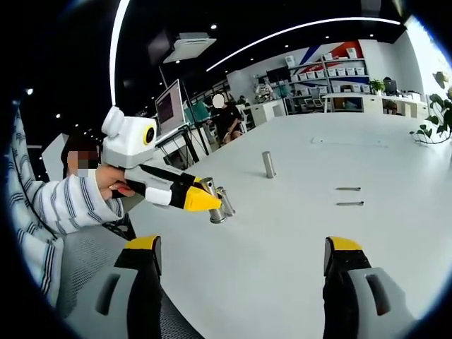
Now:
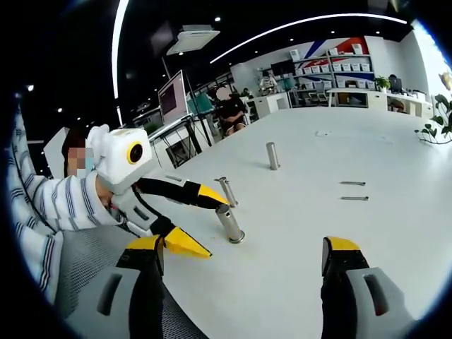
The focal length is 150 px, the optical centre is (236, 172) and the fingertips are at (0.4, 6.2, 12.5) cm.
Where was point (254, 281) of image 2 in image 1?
[252, 283]
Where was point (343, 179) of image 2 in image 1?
[338, 185]
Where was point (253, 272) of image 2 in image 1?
[251, 274]
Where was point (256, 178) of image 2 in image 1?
[253, 186]
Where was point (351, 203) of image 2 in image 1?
[347, 208]
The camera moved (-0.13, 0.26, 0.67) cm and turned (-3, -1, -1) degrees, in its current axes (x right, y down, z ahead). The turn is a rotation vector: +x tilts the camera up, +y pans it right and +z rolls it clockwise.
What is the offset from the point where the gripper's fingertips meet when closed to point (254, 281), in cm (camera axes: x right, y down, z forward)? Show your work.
In image 1: (252, 283)
Lens distortion: too large to triangulate
Depth ≈ 14.5 cm
Right of the camera ≈ 2.2 cm
Down from the camera ≈ 13.1 cm
Offset = (right, down, depth) − fingertips = (2.2, 13.1, 14.5) − (0.4, 6.2, 12.5) = (1.8, 6.9, 2.0) cm
Between the fingers? no
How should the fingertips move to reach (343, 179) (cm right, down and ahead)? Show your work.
In image 1: (338, 185)
Lens distortion: too large to triangulate
Depth ≈ 23.9 cm
Right of the camera ≈ 21.1 cm
Down from the camera ≈ 1.4 cm
Offset = (right, down, depth) − fingertips = (21.1, 1.4, 23.9) − (0.4, 6.2, 12.5) = (20.7, -4.8, 11.4) cm
Between the fingers? no
